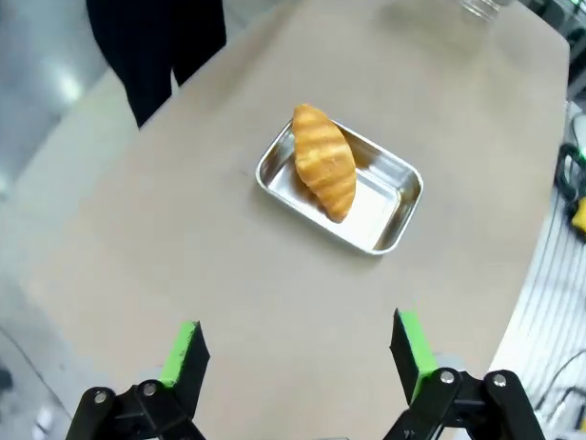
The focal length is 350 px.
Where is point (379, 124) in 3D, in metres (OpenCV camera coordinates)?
(0.128, -0.142, 0.491)

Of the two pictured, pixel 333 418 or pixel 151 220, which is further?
pixel 151 220

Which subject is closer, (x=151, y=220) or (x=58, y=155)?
(x=151, y=220)

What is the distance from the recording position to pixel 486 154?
493 millimetres

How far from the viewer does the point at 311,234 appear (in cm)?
43.2

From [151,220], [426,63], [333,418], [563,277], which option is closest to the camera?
[333,418]

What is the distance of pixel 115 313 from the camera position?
383mm

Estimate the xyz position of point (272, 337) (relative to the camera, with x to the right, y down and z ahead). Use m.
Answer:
(-0.024, 0.138, 0.391)

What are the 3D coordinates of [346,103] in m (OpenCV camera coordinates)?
(0.081, -0.176, 0.497)

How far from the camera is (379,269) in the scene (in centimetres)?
42.4

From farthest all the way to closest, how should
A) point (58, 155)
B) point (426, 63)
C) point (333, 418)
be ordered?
point (58, 155), point (426, 63), point (333, 418)

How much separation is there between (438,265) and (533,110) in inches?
16.04

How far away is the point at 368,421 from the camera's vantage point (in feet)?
1.192

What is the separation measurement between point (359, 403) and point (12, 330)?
5.351 ft

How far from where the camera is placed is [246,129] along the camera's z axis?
0.471 meters

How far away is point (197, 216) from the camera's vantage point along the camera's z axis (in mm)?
429

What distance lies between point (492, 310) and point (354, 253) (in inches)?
8.58

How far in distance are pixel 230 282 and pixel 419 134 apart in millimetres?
348

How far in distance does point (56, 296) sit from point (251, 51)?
472mm

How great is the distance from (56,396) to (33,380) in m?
0.148

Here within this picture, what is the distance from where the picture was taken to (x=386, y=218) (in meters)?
0.445

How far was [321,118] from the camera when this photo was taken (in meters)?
0.399

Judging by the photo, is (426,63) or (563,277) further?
(563,277)
